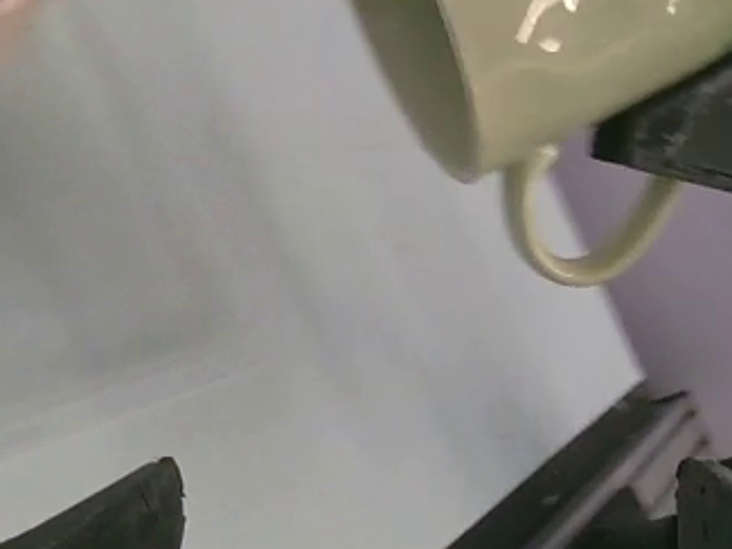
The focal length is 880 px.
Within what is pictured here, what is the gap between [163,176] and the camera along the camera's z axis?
417 millimetres

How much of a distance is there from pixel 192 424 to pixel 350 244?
0.568ft

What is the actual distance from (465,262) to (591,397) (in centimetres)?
16.6

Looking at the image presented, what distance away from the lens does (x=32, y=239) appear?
1.147ft

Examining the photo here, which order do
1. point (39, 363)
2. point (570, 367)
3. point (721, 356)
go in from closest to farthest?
point (39, 363), point (570, 367), point (721, 356)

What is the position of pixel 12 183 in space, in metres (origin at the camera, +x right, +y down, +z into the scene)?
(-0.135, -0.034, 0.355)

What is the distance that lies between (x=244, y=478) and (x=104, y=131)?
6.43 inches

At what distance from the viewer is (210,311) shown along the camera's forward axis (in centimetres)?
40.3

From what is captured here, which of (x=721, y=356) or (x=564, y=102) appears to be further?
(x=721, y=356)

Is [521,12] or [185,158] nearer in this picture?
[521,12]

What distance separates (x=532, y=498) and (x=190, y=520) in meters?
0.271

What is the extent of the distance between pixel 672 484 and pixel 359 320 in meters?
0.376

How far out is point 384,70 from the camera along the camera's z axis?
0.247 metres

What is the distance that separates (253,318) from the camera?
1.382 ft

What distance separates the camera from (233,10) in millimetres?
518

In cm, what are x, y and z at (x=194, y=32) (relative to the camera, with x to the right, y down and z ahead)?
(-8.8, -12.4, 48.1)

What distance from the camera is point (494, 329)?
1.955ft

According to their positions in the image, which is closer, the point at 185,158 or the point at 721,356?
the point at 185,158

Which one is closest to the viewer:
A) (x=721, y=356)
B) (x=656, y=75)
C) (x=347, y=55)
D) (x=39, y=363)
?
(x=656, y=75)

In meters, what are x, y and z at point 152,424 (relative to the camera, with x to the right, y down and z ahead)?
(-0.084, 0.060, 0.351)

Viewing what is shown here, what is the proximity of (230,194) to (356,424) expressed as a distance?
0.427 ft

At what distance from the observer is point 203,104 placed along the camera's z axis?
46.2 cm

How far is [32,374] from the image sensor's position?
0.323 m
